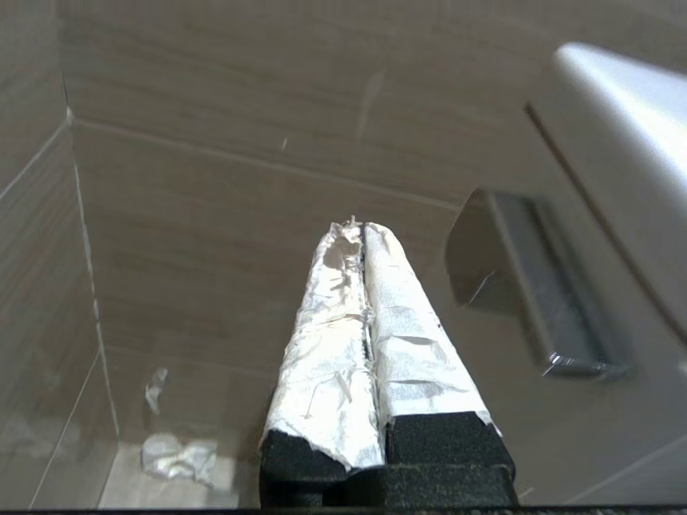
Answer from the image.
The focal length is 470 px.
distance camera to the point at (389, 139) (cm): 39
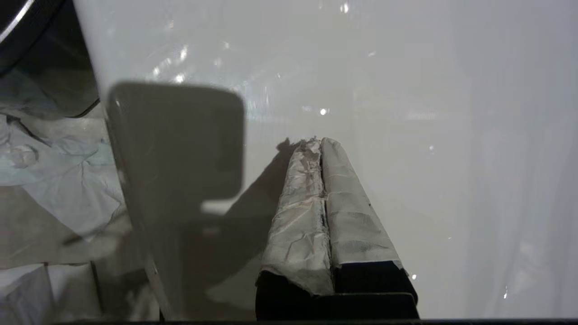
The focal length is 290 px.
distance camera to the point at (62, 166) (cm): 49
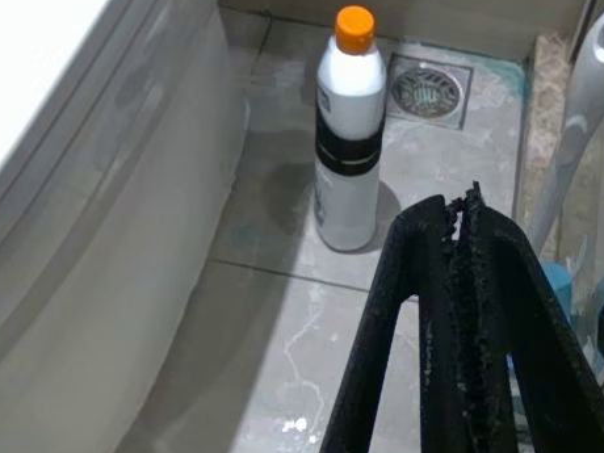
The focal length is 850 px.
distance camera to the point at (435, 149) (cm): 92
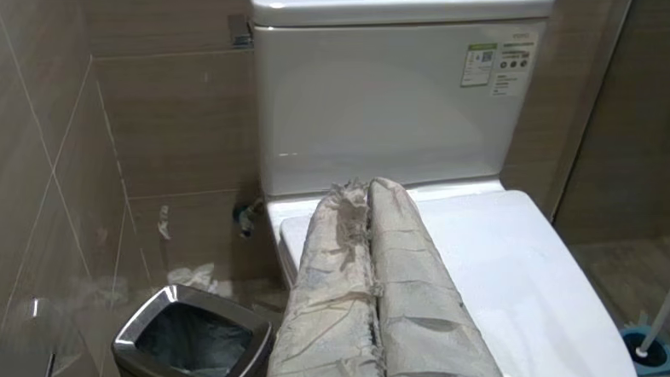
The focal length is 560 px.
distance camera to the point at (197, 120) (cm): 110
